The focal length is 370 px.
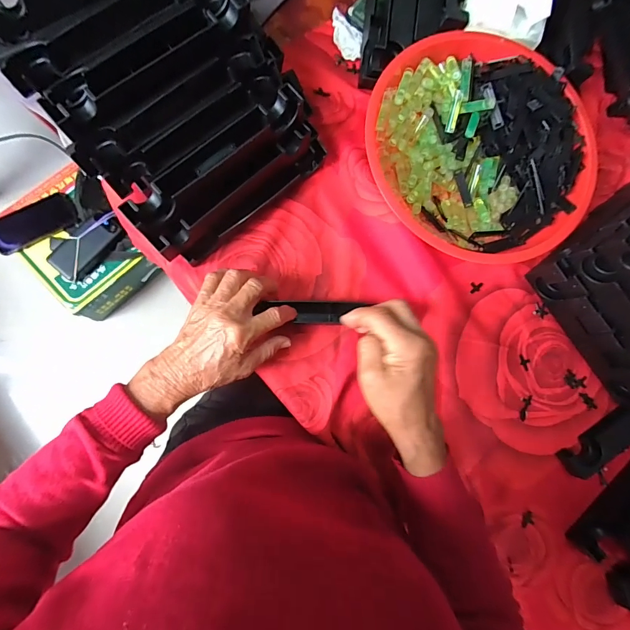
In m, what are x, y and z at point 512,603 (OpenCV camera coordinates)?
(0.165, 0.242, 0.306)

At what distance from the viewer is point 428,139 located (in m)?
0.41

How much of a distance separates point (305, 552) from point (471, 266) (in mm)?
357

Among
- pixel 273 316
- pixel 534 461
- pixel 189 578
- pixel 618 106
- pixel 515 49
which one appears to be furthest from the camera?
pixel 618 106

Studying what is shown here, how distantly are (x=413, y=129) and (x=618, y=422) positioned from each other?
16.66 inches

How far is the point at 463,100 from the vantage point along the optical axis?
0.39 metres

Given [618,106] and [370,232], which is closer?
[370,232]

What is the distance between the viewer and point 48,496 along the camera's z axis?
0.28 meters

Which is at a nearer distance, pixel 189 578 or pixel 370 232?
pixel 189 578

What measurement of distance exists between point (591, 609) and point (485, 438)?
22.8 centimetres

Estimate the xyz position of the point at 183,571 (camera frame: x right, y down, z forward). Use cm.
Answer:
(-6.9, 13.5, 19.2)

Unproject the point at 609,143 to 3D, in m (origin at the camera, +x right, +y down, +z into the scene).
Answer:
(0.398, -0.231, 0.493)

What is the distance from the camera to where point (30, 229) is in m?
0.81

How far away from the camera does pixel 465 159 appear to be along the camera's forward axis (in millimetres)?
416

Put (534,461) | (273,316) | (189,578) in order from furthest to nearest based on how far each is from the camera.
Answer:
(534,461), (273,316), (189,578)

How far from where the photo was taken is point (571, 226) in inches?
15.09

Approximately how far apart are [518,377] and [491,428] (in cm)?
6.8

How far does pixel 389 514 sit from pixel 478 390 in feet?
0.55

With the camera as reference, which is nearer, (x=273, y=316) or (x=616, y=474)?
(x=273, y=316)

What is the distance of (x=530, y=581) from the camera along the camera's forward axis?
1.369 ft

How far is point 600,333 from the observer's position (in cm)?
40.5

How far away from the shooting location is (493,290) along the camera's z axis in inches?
17.16

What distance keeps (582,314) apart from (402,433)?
0.27 m
